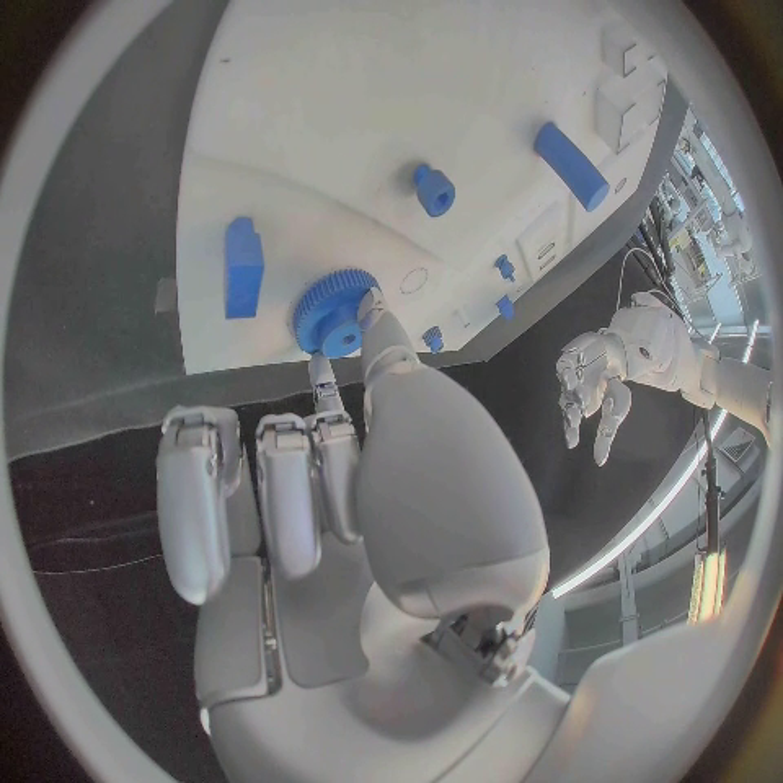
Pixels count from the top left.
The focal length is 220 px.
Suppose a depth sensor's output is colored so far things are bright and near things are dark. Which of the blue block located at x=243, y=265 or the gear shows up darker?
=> The blue block
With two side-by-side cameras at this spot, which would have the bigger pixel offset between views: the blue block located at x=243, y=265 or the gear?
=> The blue block
